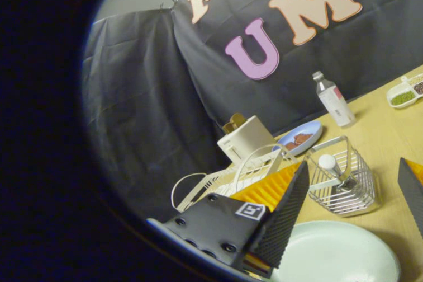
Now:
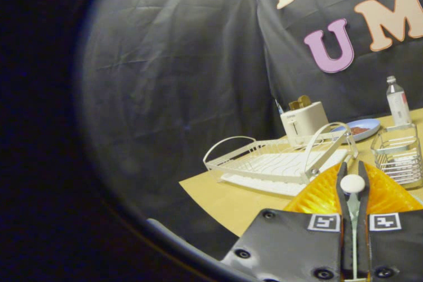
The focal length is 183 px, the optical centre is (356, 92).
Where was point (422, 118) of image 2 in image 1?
[366, 109]
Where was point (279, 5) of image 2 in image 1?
[193, 19]
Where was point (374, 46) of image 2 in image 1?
[297, 40]
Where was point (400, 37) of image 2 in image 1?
[324, 24]
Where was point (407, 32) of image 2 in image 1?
[330, 17]
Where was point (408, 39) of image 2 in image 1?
[332, 24]
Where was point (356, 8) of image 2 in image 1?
[270, 4]
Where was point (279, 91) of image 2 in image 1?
[216, 112]
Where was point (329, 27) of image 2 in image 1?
[246, 31]
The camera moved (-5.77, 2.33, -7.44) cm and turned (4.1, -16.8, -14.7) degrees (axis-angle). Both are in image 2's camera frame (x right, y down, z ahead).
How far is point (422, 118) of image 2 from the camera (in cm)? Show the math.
Match in image 1: (366, 109)
Lens distortion: too large to triangulate
Depth by eye ≈ 59.7 cm
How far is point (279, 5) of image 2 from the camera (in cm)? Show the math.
Match in image 1: (193, 19)
Lens distortion: too large to triangulate
Depth by eye ≈ 104.5 cm
